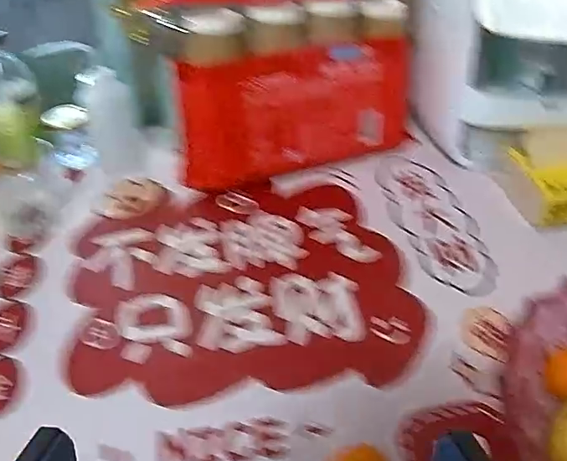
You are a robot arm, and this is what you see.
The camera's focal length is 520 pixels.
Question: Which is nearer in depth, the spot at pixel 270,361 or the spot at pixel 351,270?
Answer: The spot at pixel 270,361 is the nearer one.

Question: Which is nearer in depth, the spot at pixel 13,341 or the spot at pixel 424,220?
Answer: The spot at pixel 13,341 is the nearer one.

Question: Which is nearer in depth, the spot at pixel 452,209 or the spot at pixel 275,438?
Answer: The spot at pixel 275,438 is the nearer one.

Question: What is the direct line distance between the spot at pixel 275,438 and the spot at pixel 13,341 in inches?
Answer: Around 9.9 in, point to point.

